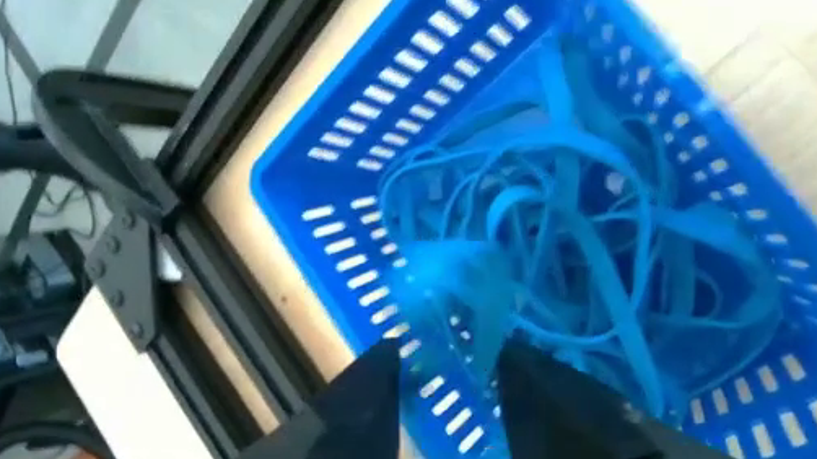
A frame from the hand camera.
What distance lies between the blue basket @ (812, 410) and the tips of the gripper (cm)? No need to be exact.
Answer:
It's 9cm.
